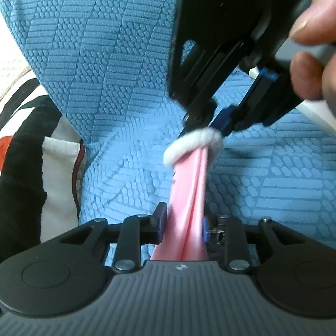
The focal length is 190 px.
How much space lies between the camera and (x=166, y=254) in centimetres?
11.1

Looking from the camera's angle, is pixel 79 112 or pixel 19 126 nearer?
pixel 19 126

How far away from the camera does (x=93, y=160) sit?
13.89 inches

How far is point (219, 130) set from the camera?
15.5cm

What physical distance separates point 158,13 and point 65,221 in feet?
1.28

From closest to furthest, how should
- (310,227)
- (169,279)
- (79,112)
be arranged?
(169,279), (310,227), (79,112)

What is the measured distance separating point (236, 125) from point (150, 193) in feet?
0.46

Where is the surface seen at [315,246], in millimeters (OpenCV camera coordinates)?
(59, 33, 57)

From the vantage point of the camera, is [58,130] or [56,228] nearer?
[56,228]

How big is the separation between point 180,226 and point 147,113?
30.8 cm

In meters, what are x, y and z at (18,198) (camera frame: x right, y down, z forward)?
(-0.214, 0.043, 0.212)

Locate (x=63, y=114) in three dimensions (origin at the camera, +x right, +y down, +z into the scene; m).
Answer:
(-0.220, -0.109, 0.350)

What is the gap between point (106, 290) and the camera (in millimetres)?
48

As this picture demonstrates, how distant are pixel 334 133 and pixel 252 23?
0.20 meters

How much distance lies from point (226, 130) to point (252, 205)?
3.09 inches

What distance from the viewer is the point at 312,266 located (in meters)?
0.05

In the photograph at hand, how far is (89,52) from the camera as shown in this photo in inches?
11.56

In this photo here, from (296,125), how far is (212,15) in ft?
0.65

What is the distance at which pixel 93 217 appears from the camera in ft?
0.87

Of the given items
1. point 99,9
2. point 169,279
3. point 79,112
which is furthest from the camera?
point 79,112

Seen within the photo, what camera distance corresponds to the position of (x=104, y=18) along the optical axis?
0.26 meters

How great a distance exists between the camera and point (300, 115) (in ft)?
0.68
